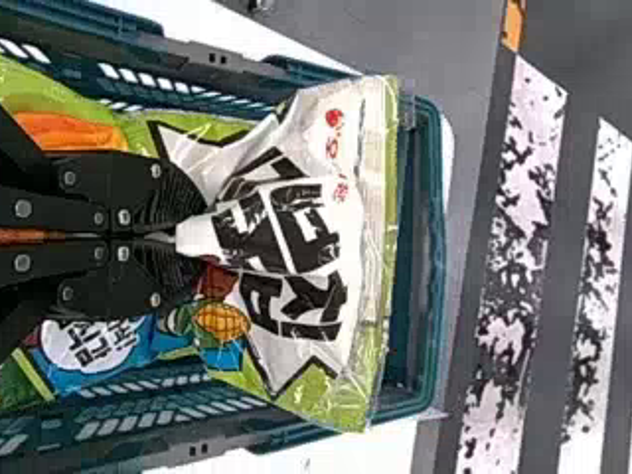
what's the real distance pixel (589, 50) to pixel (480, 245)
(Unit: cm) 129.5
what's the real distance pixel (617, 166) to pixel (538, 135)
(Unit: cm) 73.8
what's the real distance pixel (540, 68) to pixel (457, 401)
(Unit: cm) 148.5
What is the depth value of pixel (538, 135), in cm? 184.2
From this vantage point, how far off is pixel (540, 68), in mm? 1847
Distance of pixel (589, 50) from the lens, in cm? 206.5
